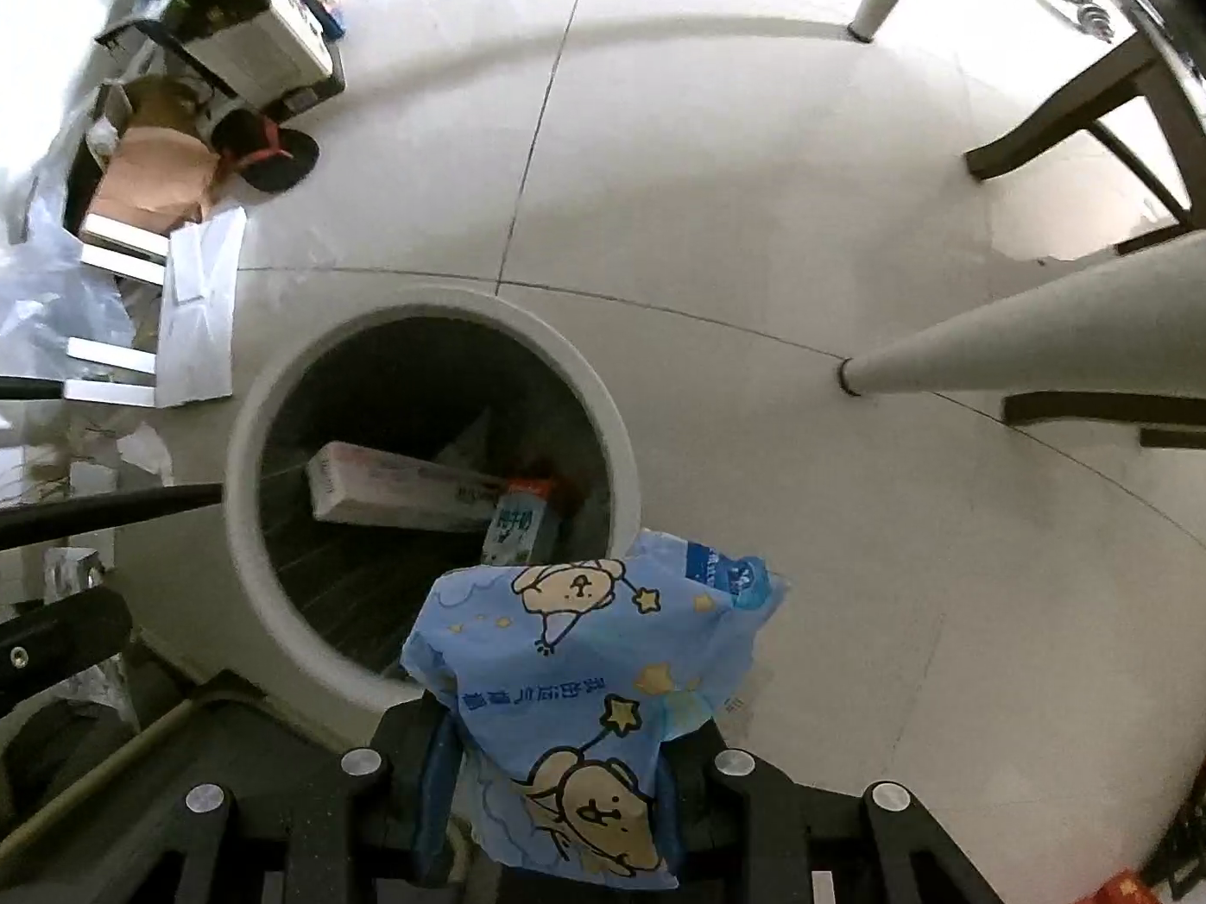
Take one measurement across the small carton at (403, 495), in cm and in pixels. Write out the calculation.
True size ≈ 5.1 cm
Opposite edges: (400, 527), (408, 457)
Size in pixels = sqrt((408 - 400)^2 + (527 - 457)^2) = 70 px
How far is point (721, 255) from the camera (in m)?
0.484
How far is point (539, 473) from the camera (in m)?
0.439
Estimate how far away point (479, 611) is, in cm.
8.9
